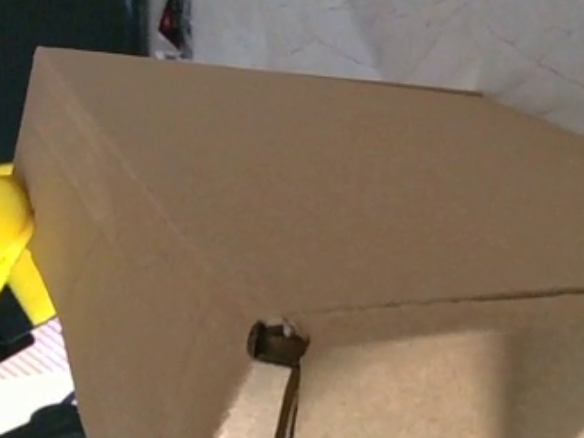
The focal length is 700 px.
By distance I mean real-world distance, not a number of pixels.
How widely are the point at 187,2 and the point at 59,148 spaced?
0.402m

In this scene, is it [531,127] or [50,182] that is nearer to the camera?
[50,182]

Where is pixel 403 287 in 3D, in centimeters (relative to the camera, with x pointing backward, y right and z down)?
(-8.4, 1.4, 0.8)

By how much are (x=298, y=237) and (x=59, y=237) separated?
0.259 feet

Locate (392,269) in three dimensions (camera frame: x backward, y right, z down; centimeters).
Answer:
(-8.8, 1.3, 0.7)

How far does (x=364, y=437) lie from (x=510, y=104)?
0.187 m

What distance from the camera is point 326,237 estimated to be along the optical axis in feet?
0.312

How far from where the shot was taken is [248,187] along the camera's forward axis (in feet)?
0.358

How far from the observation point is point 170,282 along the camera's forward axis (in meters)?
0.090

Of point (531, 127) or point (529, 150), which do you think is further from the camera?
point (531, 127)

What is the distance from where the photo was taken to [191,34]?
20.65 inches

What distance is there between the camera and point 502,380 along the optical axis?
0.085m

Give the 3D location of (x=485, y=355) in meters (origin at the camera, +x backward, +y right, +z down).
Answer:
(-0.081, 0.023, 0.016)

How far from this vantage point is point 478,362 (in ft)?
0.267

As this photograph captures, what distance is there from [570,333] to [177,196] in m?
0.057

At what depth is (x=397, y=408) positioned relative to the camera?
7.9 cm

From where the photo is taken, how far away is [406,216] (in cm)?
10.9

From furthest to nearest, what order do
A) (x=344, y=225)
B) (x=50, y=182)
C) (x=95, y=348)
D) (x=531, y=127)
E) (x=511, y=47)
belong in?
(x=511, y=47) → (x=531, y=127) → (x=50, y=182) → (x=95, y=348) → (x=344, y=225)

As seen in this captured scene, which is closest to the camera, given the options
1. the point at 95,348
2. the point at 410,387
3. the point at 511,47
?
the point at 410,387

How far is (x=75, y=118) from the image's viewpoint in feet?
0.461

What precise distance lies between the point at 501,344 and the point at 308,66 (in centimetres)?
30.3

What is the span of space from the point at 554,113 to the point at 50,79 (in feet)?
0.500
